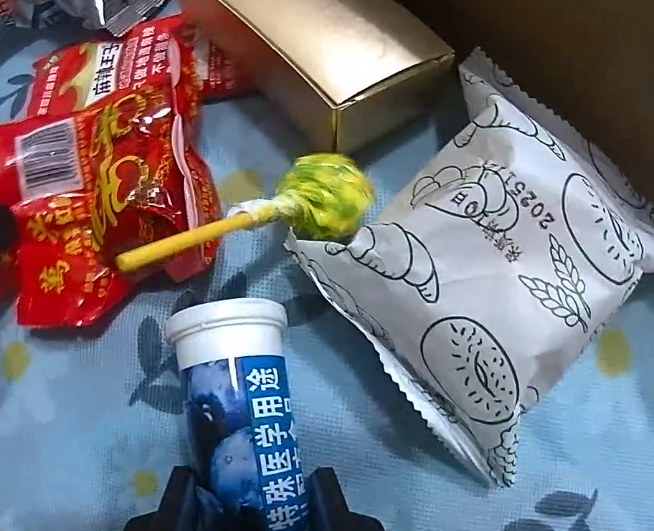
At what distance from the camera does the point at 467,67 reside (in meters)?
0.116

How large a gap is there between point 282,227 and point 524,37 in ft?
0.318

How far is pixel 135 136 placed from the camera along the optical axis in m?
0.122

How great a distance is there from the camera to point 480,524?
0.346 ft

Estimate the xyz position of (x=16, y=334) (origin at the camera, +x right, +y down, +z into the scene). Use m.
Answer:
(-0.111, 0.020, 0.129)

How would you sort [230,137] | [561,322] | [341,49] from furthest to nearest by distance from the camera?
[230,137]
[341,49]
[561,322]

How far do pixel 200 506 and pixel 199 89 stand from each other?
0.136 metres

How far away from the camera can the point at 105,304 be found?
0.398 feet

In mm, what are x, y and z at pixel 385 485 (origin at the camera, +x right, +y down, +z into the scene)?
(18, 60, 111)

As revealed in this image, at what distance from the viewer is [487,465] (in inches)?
3.96

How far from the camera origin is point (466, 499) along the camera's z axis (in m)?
0.108

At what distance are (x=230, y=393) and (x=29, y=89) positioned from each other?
18.9 cm

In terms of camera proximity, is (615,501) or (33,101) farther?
(33,101)

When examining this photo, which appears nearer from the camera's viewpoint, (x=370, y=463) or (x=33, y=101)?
(x=370, y=463)

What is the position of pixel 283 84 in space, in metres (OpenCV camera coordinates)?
(-0.011, -0.056, 0.127)

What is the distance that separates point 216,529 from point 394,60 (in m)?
0.125

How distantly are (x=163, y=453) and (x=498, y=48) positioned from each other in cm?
16.3

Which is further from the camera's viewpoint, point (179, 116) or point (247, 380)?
point (179, 116)

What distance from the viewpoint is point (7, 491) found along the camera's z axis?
0.359 ft

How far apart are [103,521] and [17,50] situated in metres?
0.242

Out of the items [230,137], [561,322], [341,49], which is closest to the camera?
[561,322]

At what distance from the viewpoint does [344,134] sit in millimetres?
123

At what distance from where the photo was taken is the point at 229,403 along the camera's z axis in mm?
88
